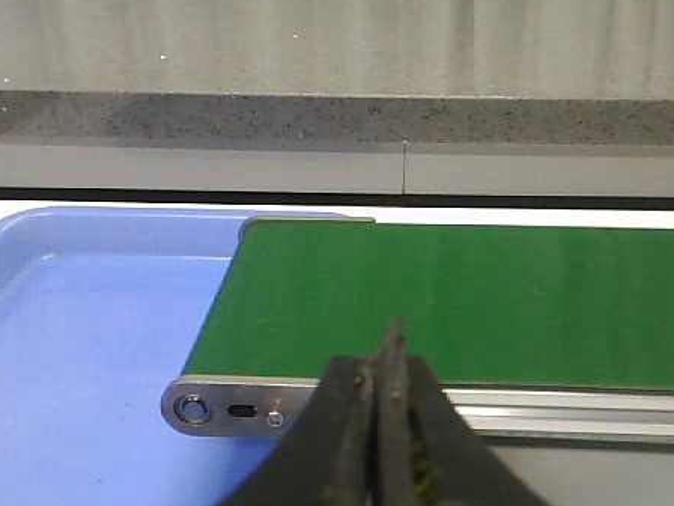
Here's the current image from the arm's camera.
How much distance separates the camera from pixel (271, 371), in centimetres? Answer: 31.2cm
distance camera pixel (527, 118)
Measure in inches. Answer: 22.8in
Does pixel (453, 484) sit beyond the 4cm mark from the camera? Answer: Yes
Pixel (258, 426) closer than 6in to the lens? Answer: No
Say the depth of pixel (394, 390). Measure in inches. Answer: 4.2in
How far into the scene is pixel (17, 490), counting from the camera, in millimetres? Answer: 347mm
